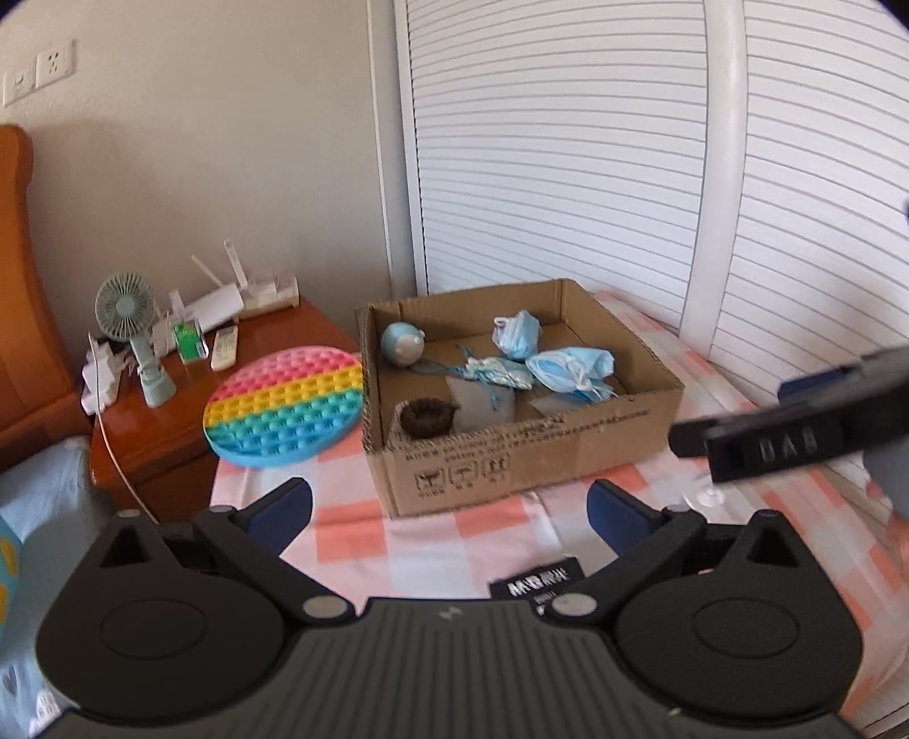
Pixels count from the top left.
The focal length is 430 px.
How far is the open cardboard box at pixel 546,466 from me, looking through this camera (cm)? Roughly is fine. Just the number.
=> 32
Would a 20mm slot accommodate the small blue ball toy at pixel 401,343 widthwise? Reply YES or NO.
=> NO
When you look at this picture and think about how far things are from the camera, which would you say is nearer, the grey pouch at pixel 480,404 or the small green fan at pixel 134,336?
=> grey pouch
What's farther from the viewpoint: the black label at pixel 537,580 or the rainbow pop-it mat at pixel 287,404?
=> rainbow pop-it mat
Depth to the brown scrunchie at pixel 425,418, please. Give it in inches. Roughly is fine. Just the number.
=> 15
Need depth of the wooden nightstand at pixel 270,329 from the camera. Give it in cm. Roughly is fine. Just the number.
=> 72
